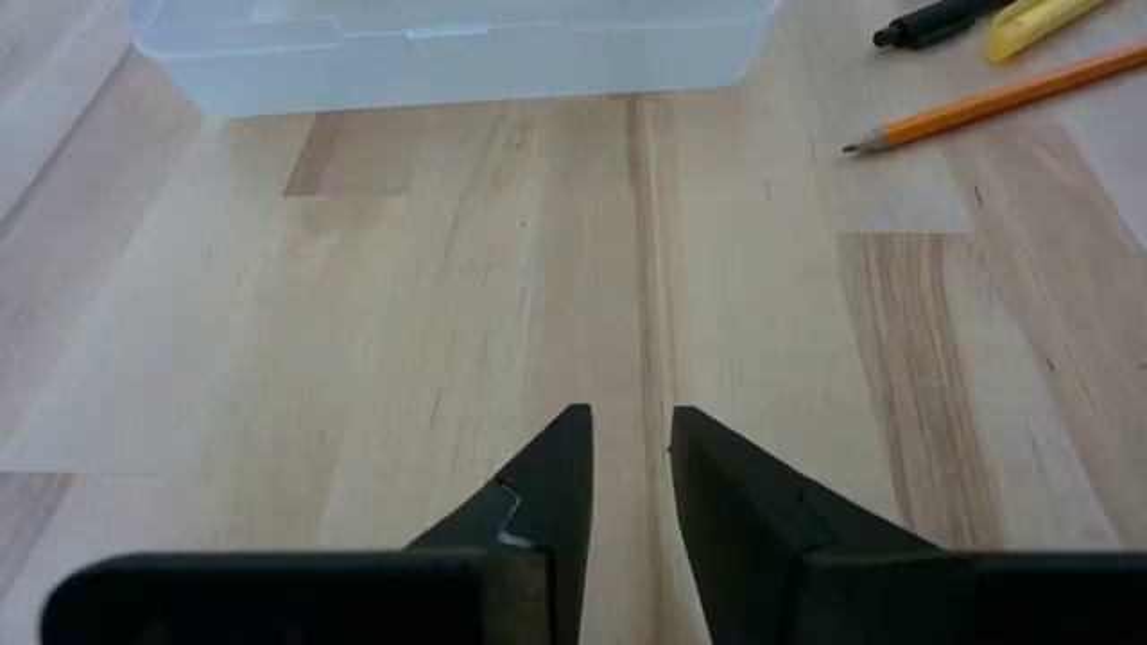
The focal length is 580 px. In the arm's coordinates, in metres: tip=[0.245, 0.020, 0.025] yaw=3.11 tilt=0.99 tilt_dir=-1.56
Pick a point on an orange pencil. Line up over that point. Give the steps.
Orange pencil: pixel (1058, 81)
Spot straight below the gripper: (629, 496)
Gap right in the picture ~ 0.159 m
Gap up in the picture ~ 0.142 m
Picture right, in the arm's axes = (cos(yaw), sin(yaw)) = (cos(3.11), sin(3.11)) = (-1.000, 0.032)
Picture up, in the arm's axes = (-sin(yaw), cos(yaw)) = (-0.032, -1.000)
Move = gap right * picture right + gap up * picture up = 0.159 * (-1.000, 0.032) + 0.142 * (-0.032, -1.000) = (-0.164, -0.137) m
New position = tip + move = (0.245, 0.020) + (-0.164, -0.137) = (0.081, -0.117) m
Distance to move = sqrt((-0.164)**2 + (-0.137)**2) = 0.214 m
Lined up before the move (within 0.02 m)? 0.214 >= 0.02, so no
